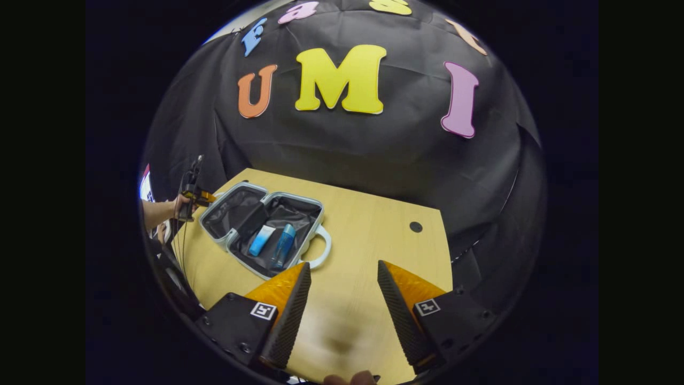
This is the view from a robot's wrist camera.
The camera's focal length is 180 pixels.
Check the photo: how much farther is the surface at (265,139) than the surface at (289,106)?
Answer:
11.0 centimeters.
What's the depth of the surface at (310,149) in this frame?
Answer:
72.4 centimeters.
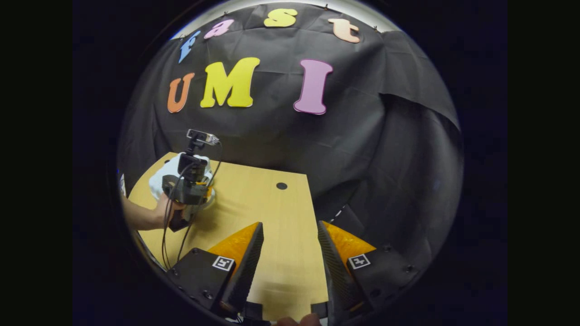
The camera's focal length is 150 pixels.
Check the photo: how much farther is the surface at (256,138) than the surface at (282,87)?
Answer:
15.8 centimeters.
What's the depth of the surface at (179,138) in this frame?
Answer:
71.4 centimeters.
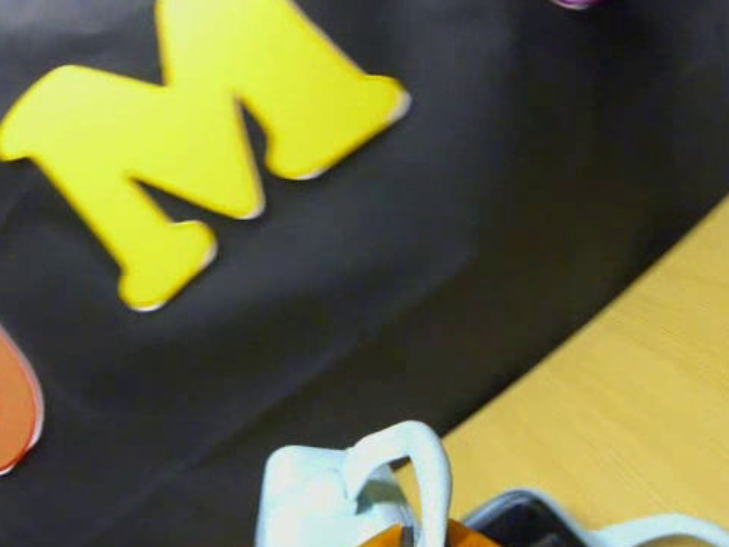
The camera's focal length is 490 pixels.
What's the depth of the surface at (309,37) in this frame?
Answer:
40.2 centimeters.
